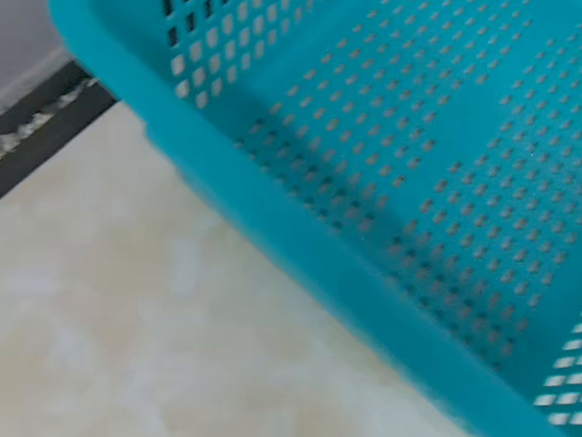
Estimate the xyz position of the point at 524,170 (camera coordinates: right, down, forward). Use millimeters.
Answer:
(128, -23, 329)

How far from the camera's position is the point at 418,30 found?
0.363 meters

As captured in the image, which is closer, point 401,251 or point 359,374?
point 359,374

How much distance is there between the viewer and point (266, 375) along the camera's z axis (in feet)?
0.855

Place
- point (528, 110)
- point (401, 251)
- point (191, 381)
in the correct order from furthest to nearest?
1. point (528, 110)
2. point (401, 251)
3. point (191, 381)

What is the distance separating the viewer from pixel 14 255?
0.264 m

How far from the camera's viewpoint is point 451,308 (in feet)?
0.939

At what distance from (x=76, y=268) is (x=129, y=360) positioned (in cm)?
4.5

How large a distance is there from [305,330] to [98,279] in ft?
0.307

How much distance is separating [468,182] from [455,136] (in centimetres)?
2.6

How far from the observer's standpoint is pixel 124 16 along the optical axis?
0.223 meters

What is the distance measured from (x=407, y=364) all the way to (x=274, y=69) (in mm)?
193

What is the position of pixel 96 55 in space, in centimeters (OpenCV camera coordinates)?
(-5.9, -4.6, 19.3)

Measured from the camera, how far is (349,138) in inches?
12.55

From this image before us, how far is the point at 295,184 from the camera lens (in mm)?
300

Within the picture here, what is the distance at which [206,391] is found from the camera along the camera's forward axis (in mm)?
253

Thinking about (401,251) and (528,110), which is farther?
(528,110)

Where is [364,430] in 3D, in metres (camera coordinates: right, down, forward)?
(0.033, 0.087, 0.258)

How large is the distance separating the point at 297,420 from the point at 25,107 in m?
0.192

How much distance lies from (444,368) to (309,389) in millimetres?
103

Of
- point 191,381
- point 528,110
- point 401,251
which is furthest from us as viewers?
point 528,110

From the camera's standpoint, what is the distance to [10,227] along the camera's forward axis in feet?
0.884
